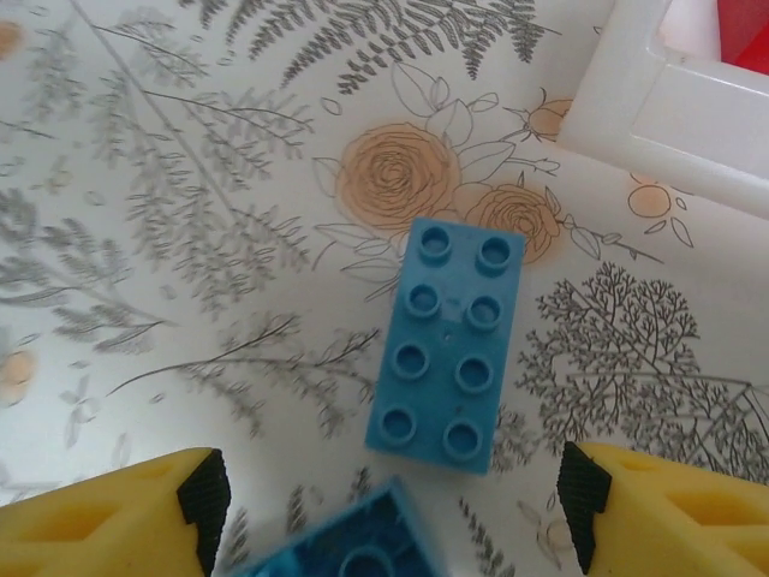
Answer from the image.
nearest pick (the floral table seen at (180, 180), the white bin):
The white bin.
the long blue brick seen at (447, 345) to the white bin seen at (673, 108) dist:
0.08 m.
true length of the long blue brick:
0.06 m.
